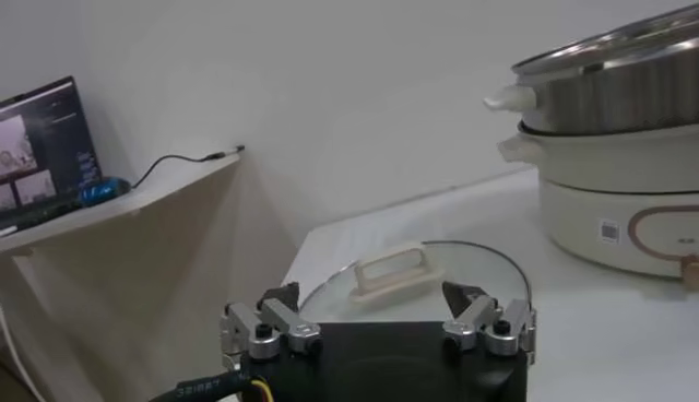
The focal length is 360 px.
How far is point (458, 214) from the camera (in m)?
0.624
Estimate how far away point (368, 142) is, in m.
0.742
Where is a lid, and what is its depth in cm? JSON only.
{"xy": [394, 293], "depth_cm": 42.2}
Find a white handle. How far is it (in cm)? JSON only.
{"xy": [516, 98], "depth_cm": 37.9}
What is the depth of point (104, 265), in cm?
89.0
